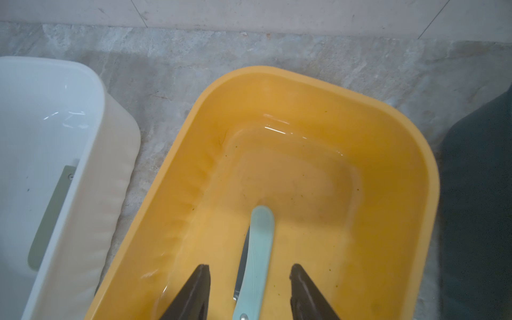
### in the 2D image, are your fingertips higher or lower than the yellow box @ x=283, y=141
Lower.

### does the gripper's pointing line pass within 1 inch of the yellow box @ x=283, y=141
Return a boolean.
False

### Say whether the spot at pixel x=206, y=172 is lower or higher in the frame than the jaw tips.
Higher.

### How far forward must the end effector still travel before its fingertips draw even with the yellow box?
Approximately 4.4 inches.

